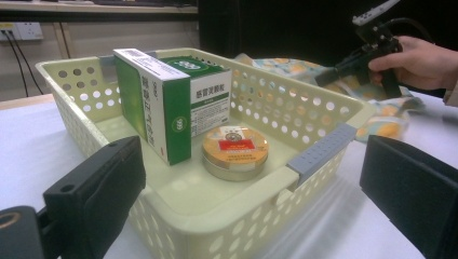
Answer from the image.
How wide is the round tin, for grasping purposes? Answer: 6.4 cm
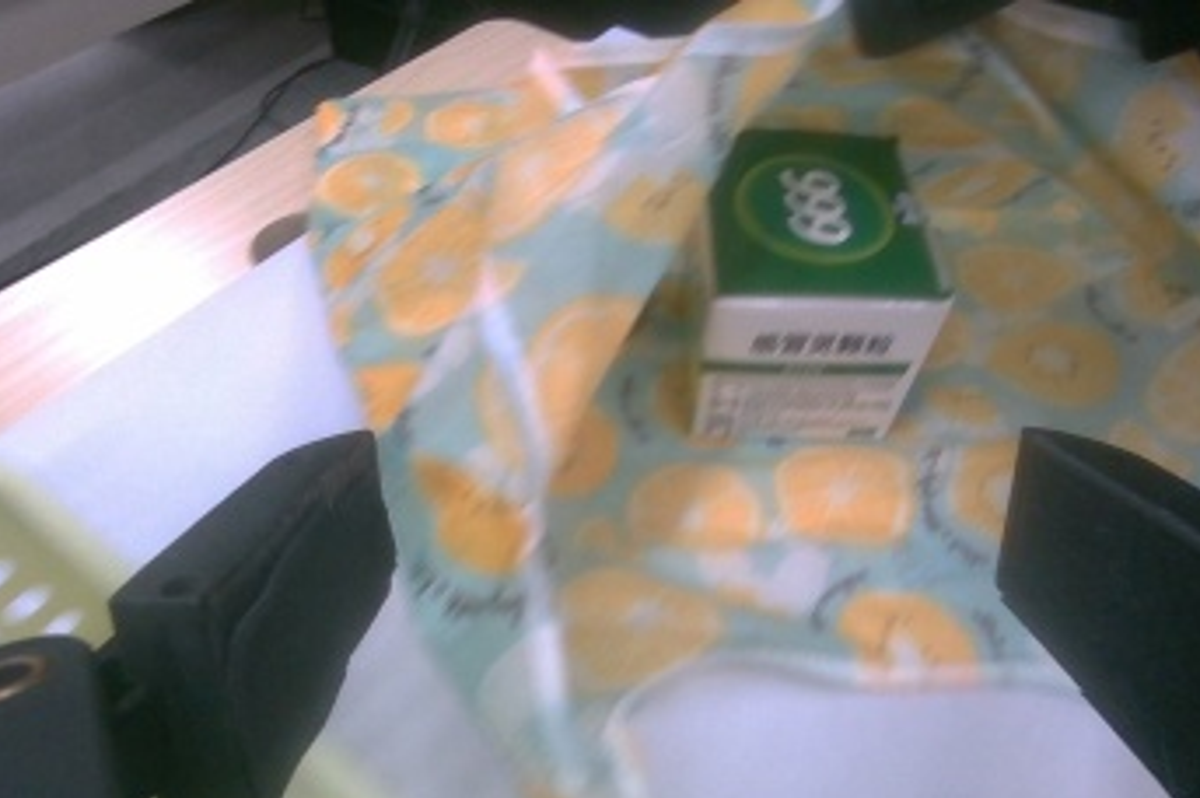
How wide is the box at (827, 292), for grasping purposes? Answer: 7.4 cm
